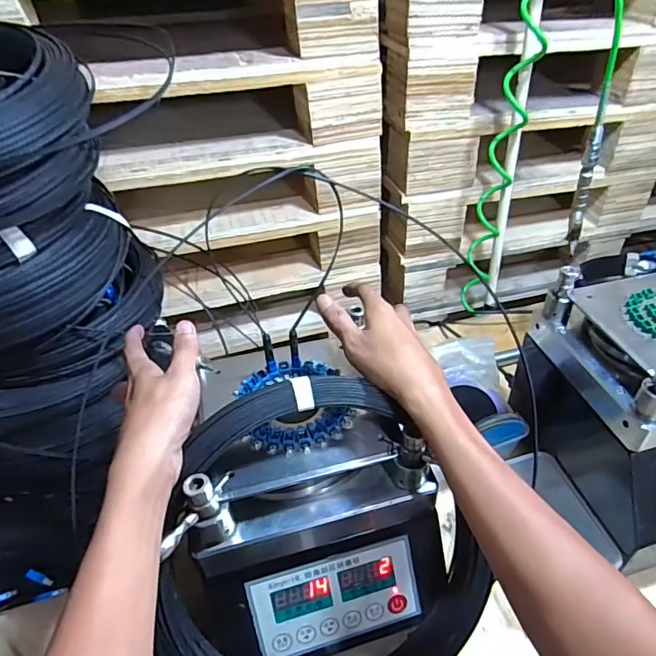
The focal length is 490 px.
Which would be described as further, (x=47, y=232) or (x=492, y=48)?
(x=492, y=48)

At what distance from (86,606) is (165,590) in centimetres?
10.6

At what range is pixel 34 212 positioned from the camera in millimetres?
548

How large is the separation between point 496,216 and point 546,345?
0.399 m

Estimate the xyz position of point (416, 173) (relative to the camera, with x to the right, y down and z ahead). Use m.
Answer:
(0.166, -0.271, 0.905)

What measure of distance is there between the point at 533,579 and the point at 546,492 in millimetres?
376

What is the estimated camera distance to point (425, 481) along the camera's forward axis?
425 mm

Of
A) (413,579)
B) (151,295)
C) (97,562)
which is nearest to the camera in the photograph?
(97,562)

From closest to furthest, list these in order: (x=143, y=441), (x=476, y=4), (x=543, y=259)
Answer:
(x=143, y=441)
(x=476, y=4)
(x=543, y=259)

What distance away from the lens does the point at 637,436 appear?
0.469 meters

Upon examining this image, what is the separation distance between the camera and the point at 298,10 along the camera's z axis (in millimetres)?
743

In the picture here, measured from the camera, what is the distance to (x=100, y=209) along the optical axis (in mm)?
647

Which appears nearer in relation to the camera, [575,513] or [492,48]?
[575,513]

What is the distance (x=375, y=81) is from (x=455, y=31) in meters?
0.140

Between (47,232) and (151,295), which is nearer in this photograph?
(47,232)

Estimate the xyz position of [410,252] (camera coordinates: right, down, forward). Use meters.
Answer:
(0.173, -0.146, 0.988)

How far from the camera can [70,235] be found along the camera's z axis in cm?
59.2

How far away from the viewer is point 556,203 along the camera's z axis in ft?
3.274

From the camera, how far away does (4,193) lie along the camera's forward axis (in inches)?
20.25

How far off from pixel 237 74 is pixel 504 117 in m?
0.461

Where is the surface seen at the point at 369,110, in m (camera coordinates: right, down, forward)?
(0.075, -0.344, 0.833)

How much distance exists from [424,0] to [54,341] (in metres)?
0.685

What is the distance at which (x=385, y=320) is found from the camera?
424mm
